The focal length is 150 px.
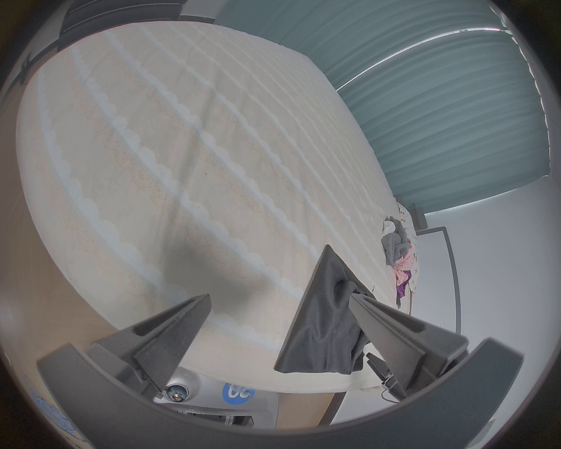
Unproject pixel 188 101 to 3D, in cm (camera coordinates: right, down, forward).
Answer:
(-12.5, -16.8, 15.0)

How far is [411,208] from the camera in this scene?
1.505 metres

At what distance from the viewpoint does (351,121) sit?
2.554ft

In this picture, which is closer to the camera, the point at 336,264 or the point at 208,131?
the point at 208,131

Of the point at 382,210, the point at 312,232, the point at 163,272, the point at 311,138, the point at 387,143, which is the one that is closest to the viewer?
the point at 163,272

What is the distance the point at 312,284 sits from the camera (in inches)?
8.66

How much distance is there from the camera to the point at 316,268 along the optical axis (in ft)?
0.804

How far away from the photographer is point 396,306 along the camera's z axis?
2.051 ft

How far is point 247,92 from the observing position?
0.226m

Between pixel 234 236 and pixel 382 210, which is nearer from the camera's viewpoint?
pixel 234 236

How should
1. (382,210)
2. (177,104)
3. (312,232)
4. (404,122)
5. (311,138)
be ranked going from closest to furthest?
(177,104) → (312,232) → (311,138) → (382,210) → (404,122)

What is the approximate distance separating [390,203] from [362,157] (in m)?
0.521

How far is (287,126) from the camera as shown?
283mm

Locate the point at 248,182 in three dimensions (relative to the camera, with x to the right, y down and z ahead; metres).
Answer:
(-0.042, -0.056, 0.193)

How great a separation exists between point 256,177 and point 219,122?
0.098 m

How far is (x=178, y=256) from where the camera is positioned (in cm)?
12.3

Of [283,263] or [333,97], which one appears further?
[333,97]

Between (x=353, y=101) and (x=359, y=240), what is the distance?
141.1cm

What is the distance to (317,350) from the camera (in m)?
0.187

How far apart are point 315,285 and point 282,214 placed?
0.119 meters

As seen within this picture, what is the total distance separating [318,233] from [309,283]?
90mm

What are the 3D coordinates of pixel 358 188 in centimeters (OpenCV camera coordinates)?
(27.1, -12.8, 48.1)
